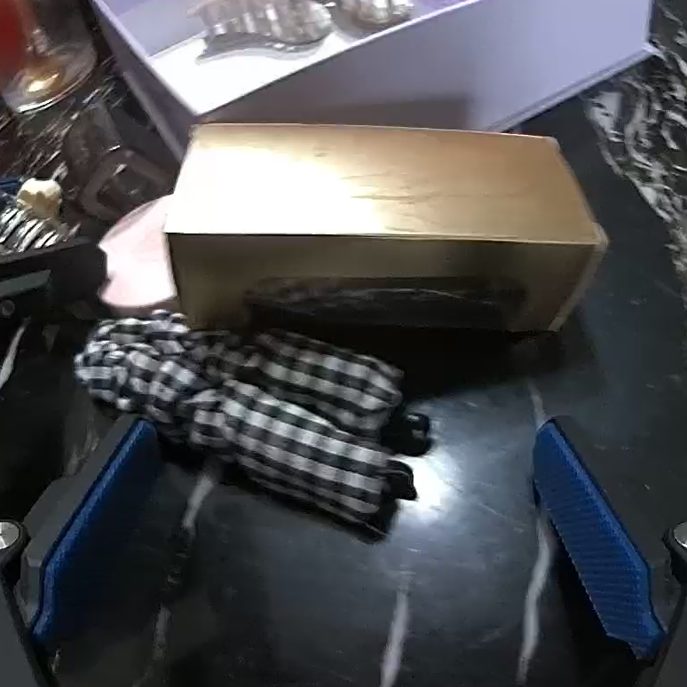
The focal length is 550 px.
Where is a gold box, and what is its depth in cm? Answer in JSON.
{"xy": [345, 225], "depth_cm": 11.6}
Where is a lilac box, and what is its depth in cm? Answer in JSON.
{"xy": [533, 9], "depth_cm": 17.9}
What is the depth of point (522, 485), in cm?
11.9
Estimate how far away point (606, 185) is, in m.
0.179
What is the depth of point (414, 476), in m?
0.126
